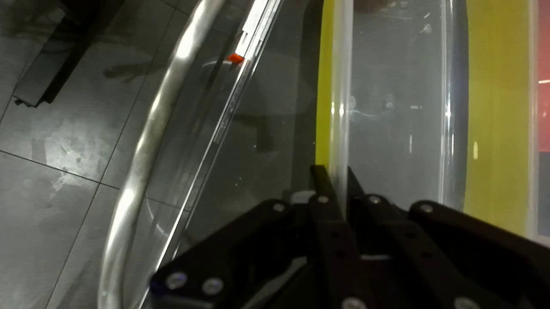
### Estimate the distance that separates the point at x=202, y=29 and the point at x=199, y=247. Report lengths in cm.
approximately 25.6 cm

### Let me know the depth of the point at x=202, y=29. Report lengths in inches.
approximately 11.8 in

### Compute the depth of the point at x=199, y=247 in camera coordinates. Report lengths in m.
approximately 0.097 m

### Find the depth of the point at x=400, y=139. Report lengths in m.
approximately 0.212 m

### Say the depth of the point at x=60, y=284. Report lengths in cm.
approximately 94.4 cm

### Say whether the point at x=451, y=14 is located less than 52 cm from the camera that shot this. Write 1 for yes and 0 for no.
1

